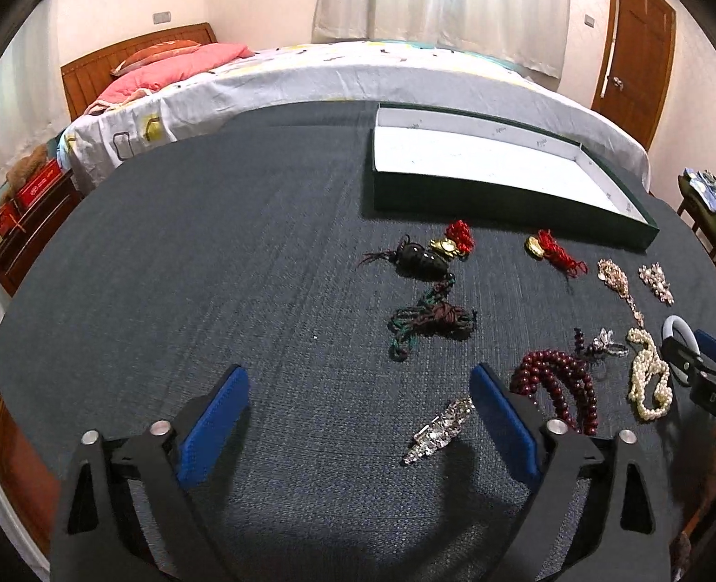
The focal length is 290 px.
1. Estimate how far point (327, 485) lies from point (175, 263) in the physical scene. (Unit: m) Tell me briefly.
~0.181 m
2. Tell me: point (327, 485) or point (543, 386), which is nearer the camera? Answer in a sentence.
Point (327, 485) is nearer.
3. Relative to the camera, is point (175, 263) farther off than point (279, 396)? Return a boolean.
true
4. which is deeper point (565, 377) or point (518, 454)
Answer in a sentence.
That would be point (565, 377).
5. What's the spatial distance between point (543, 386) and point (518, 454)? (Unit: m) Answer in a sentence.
They're about 0.082 m apart.
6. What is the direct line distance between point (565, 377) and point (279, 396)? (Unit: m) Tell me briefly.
roughly 0.154 m
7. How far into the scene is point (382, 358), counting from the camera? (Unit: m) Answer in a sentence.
It's roughly 0.141 m from the lens.
